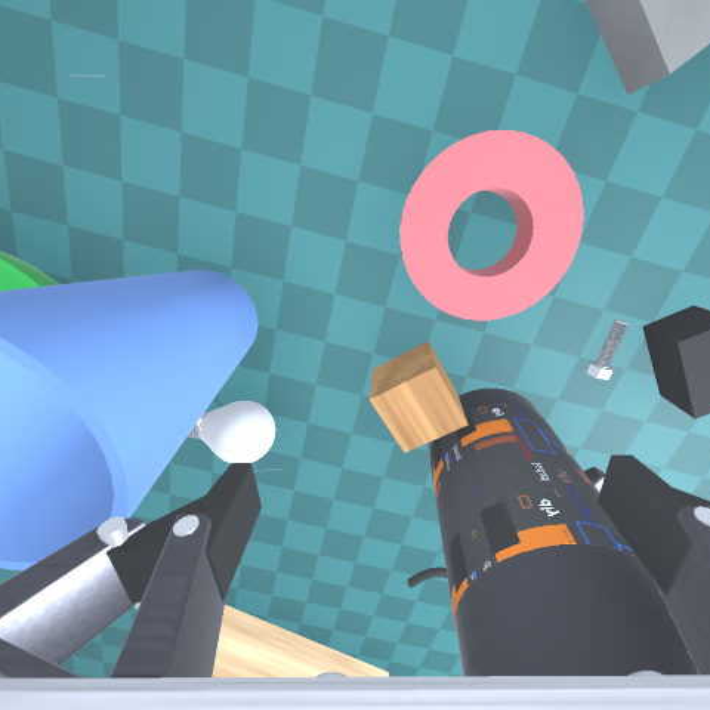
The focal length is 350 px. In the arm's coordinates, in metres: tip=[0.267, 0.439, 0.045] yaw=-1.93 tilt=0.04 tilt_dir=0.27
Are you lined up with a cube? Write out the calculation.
Cube: pixel (416, 398)
Spot straight below the gripper: (414, 384)
Offset right in the picture ~ 0.002 m
Offset up in the picture ~ -0.007 m
Picture right, in the arm's axes = (cos(yaw), sin(yaw)) = (cos(-1.93), sin(-1.93)) = (-0.352, -0.936)
Picture up, in the arm's axes = (-sin(yaw), cos(yaw)) = (0.936, -0.352)
Move = offset right * picture right + offset up * picture up = 0.002 * (-0.352, -0.936) + (-0.007) * (0.936, -0.352) = (-0.007, 0.001) m
Goal = tip + move = (0.267, 0.439) + (-0.007, 0.001) = (0.260, 0.440) m
Distance to move = sqrt((-0.007)**2 + 0.001**2) = 0.007 m
Lined up (within 0.02 m)? 0.007 < 0.02, so yes
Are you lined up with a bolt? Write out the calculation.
Bolt: pixel (607, 352)
Spot straight below the gripper: (414, 384)
Offset right in the picture ~ 0.090 m
Offset up in the picture ~ 0.002 m
Picture right, in the arm's axes = (cos(yaw), sin(yaw)) = (cos(-1.93), sin(-1.93)) = (-0.352, -0.936)
Picture up, in the arm's axes = (-sin(yaw), cos(yaw)) = (0.936, -0.352)
Move = offset right * picture right + offset up * picture up = 0.090 * (-0.352, -0.936) + 0.002 * (0.936, -0.352) = (-0.030, -0.085) m
Goal = tip + move = (0.267, 0.439) + (-0.030, -0.085) = (0.237, 0.354) m
Distance to move = sqrt((-0.030)**2 + (-0.085)**2) = 0.090 m
Lined up (within 0.02 m)? 0.090 >= 0.02, so no
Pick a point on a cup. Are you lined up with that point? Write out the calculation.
Cup: pixel (21, 440)
Spot straight below the gripper: (414, 384)
Offset right in the picture ~ -0.119 m
Offset up in the picture ~ 0.007 m (measured in the arm's xy plane; from this camera angle, the point appears below the landing spot)
Picture right, in the arm's axes = (cos(yaw), sin(yaw)) = (cos(-1.93), sin(-1.93)) = (-0.352, -0.936)
Picture up, in the arm's axes = (-sin(yaw), cos(yaw)) = (0.936, -0.352)
Move = offset right * picture right + offset up * picture up = -0.119 * (-0.352, -0.936) + 0.007 * (0.936, -0.352) = (0.048, 0.109) m
Goal = tip + move = (0.267, 0.439) + (0.048, 0.109) = (0.315, 0.548) m
Distance to move = sqrt(0.048**2 + 0.109**2) = 0.119 m
Lined up (within 0.02 m)? 0.119 >= 0.02, so no
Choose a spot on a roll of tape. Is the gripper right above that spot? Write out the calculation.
Roll of tape: pixel (533, 206)
Spot straight below the gripper: (414, 384)
Offset right in the picture ~ 0.044 m
Offset up in the picture ~ 0.066 m
Picture right, in the arm's axes = (cos(yaw), sin(yaw)) = (cos(-1.93), sin(-1.93)) = (-0.352, -0.936)
Picture up, in the arm's axes = (-sin(yaw), cos(yaw)) = (0.936, -0.352)
Move = offset right * picture right + offset up * picture up = 0.044 * (-0.352, -0.936) + 0.066 * (0.936, -0.352) = (0.046, -0.064) m
Goal = tip + move = (0.267, 0.439) + (0.046, -0.064) = (0.313, 0.375) m
Distance to move = sqrt(0.046**2 + (-0.064)**2) = 0.079 m
Lined up (within 0.02 m)? 0.079 >= 0.02, so no
